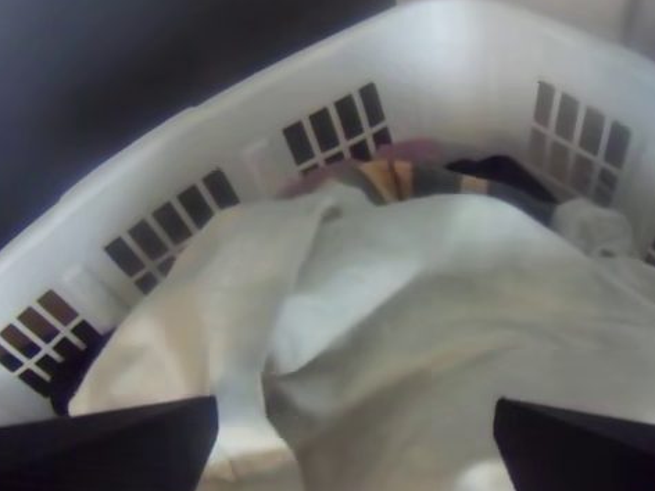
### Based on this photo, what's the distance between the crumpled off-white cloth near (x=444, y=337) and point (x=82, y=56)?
74.0 centimetres

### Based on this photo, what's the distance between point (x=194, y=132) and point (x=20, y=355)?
21.3 centimetres

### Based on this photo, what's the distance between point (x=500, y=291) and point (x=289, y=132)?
20.8 centimetres

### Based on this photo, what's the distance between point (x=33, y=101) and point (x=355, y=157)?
59.6 centimetres

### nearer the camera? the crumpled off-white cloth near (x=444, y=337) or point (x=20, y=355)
the crumpled off-white cloth near (x=444, y=337)

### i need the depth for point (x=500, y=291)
17.2 centimetres

